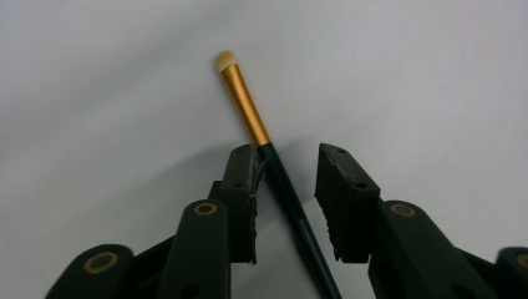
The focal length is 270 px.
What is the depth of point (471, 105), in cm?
12.6
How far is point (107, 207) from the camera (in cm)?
11.2
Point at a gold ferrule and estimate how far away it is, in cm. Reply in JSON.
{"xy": [232, 76], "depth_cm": 11.4}
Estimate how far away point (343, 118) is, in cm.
12.1
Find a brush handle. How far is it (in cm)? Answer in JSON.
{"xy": [283, 189], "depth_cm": 11.4}
